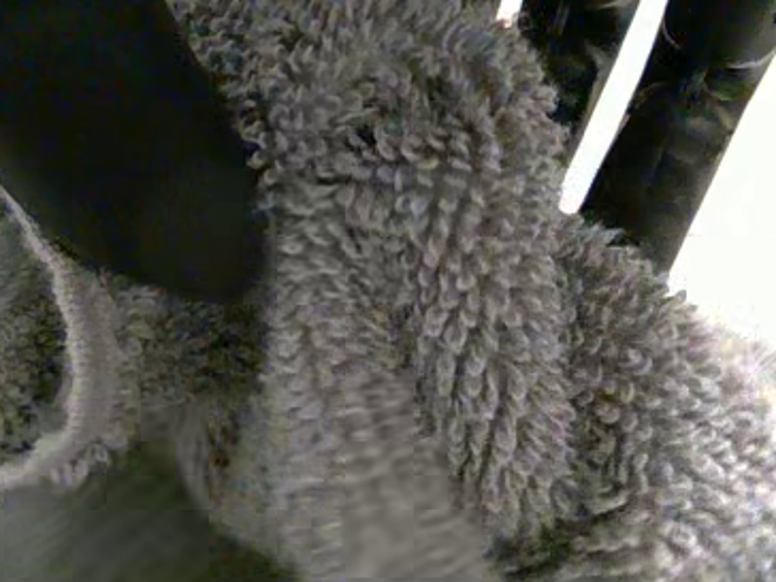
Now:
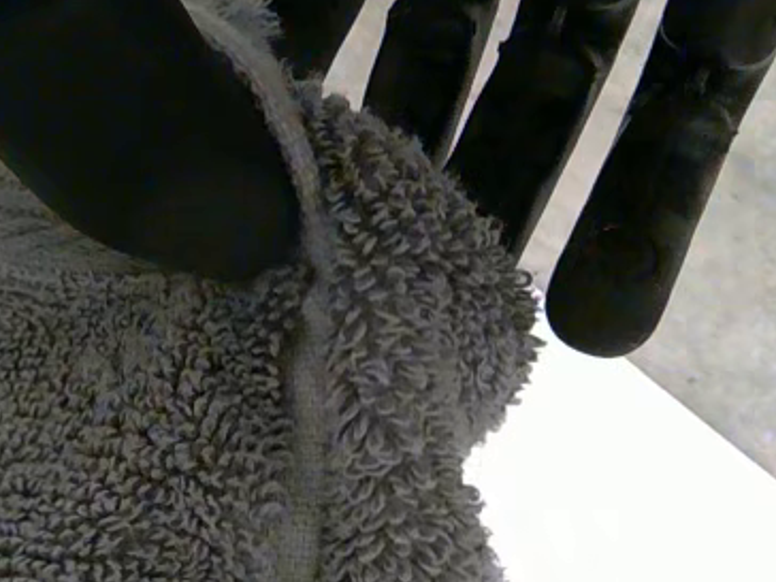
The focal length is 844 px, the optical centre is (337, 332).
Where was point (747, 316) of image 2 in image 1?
out of view
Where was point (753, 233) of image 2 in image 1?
out of view
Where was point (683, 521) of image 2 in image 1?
out of view
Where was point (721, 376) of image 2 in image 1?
out of view
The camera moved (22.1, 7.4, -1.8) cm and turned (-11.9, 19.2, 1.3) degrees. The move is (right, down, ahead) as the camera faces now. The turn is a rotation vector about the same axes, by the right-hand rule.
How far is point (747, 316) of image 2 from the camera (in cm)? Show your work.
Match in image 1: out of view, so can't triangulate
Estimated depth ~ 59.3 cm
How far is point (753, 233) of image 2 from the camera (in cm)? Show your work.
Match in image 1: out of view, so can't triangulate
Estimated depth ~ 57.8 cm
